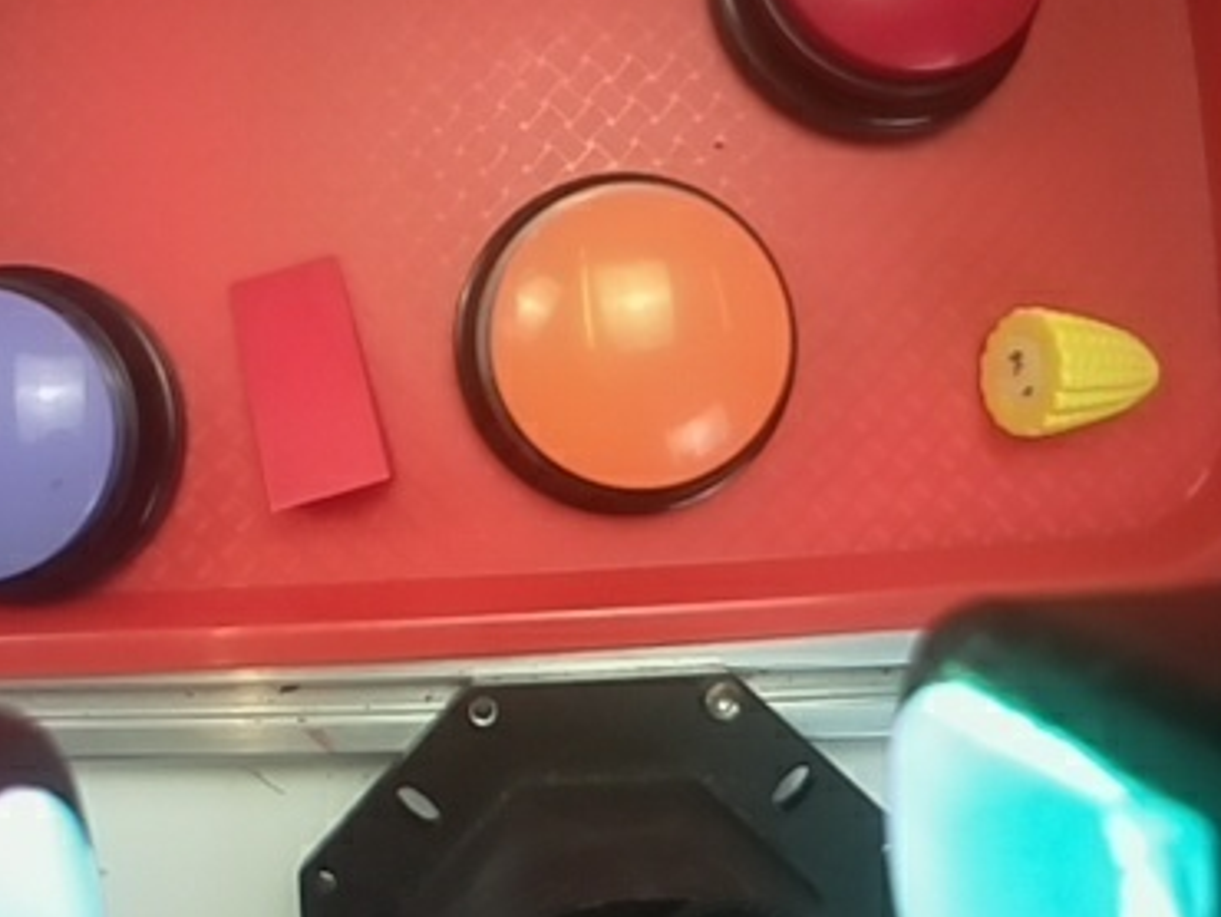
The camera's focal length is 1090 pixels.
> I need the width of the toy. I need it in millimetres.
30 millimetres.
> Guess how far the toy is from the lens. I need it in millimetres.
270 millimetres.
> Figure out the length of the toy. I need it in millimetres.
45 millimetres.
